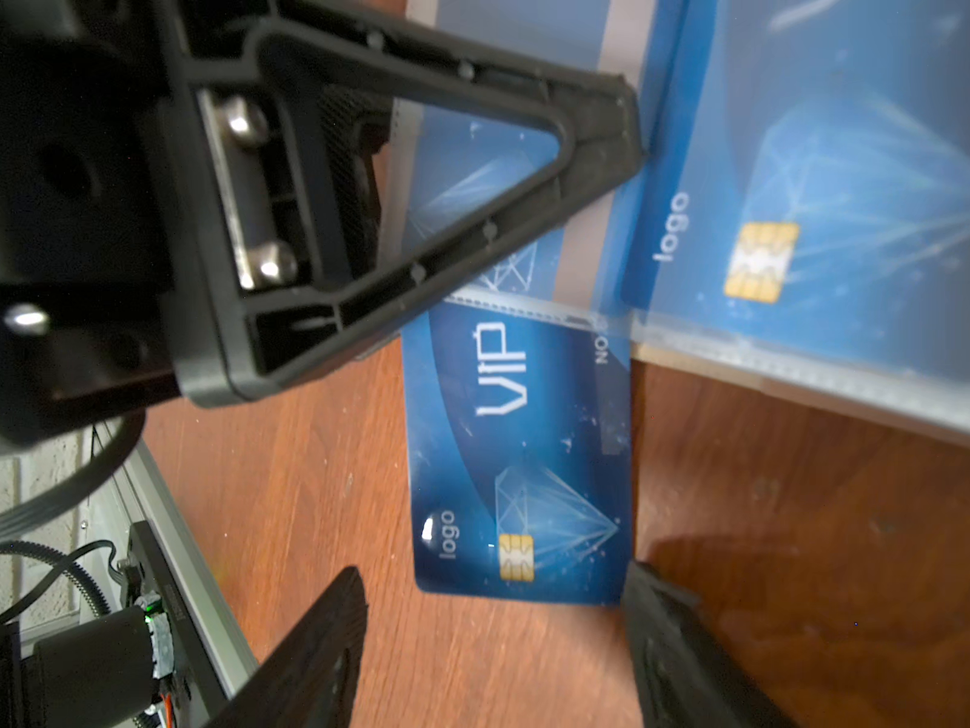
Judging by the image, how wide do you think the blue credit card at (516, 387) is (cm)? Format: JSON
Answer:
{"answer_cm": 5.7}
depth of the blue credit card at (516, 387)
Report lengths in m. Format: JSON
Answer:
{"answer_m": 0.100}
